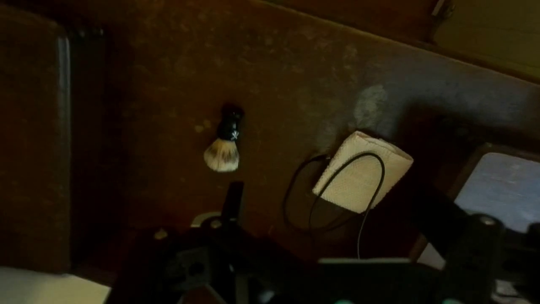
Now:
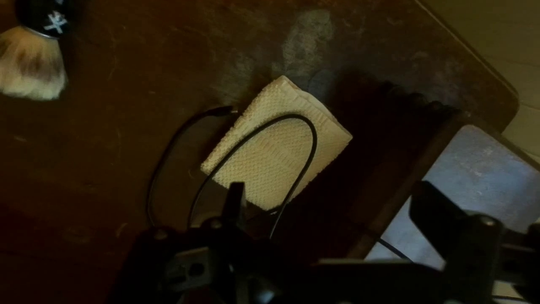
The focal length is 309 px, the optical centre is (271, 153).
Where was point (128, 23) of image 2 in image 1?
[264, 122]
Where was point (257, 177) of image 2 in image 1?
[349, 193]
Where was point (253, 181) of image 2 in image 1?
[347, 196]
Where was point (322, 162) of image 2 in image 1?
[393, 179]
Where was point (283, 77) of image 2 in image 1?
[356, 133]
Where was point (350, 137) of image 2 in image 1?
[411, 161]
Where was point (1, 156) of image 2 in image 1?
[212, 196]
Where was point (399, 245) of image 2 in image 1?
hidden
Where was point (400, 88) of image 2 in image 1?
[448, 119]
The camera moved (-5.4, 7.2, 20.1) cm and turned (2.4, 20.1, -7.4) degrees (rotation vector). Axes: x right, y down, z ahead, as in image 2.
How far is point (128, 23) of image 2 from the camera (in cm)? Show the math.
In image 1: (264, 122)
Lens distortion: small
Corrected for the turn = (264, 122) rotated by (-2.4, -20.1, 7.4) degrees = (154, 125)
Disparity in y = 125 - 23 = 102 px
Pixels from centre = 125 - 153 = -28 px
Depth = (focal length * move down - pixels from centre * move ahead) / disparity = (309 * 7.2 - (-28) * 20.1) / 102 = (2224.8 - (-562.8)) / 102 = 2787.6 / 102 = 27.3 cm
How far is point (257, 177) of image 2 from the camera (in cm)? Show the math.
In image 1: (349, 193)
Lens distortion: small
Corrected for the turn = (349, 193) rotated by (-2.4, -20.1, 7.4) degrees = (233, 208)
Disparity in y = 208 - 177 = 31 px
Pixels from centre = 208 - 153 = 55 px
Depth = (focal length * move down - pixels from centre * move ahead) / disparity = (309 * 7.2 - 55 * 20.1) / 31 = (2224.8 - 1105.5) / 31 = 1119.3 / 31 = 36.1 cm
